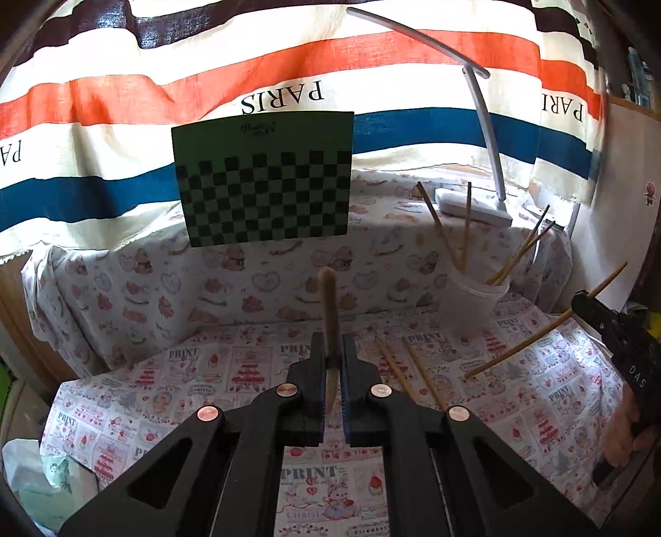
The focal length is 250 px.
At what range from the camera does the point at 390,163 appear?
368 millimetres

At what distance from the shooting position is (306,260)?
30.8 cm

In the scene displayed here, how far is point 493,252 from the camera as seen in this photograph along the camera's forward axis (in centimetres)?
35.8

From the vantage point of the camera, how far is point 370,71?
0.937ft

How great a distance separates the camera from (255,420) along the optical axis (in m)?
0.064

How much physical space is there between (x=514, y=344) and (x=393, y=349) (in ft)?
0.682

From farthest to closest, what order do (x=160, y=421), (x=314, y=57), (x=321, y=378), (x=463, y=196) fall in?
(x=463, y=196), (x=314, y=57), (x=160, y=421), (x=321, y=378)

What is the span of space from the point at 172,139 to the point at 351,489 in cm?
36.1

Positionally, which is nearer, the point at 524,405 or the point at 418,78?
the point at 524,405

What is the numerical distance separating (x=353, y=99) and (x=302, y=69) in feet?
0.302

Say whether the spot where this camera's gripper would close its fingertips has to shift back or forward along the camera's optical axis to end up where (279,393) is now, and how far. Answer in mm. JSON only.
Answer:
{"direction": "back", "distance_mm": 53}

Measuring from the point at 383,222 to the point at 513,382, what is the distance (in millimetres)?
283

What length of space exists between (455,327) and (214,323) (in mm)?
350

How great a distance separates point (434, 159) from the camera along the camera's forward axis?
37.2cm

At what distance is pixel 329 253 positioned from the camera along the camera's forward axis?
0.309m

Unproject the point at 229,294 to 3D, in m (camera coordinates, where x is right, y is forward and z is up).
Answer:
(-0.129, 0.314, -0.024)

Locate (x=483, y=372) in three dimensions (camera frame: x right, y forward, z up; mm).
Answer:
(206, 277, -129)

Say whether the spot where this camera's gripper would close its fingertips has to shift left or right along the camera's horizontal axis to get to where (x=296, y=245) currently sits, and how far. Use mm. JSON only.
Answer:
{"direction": "left", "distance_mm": 38}

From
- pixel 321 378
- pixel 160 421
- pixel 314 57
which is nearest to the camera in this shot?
pixel 321 378

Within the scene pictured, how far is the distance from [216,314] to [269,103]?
31.5cm

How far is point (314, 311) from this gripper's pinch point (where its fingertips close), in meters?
0.230

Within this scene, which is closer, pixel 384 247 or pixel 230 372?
pixel 230 372

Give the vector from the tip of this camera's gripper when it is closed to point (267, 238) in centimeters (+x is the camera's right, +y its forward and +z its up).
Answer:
(-6.5, 13.1, 7.4)

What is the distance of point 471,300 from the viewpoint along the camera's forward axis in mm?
290

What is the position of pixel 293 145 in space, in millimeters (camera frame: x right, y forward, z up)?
(-32, 208, 118)

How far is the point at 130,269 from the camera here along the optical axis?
265mm

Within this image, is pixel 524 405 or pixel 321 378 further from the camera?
pixel 524 405
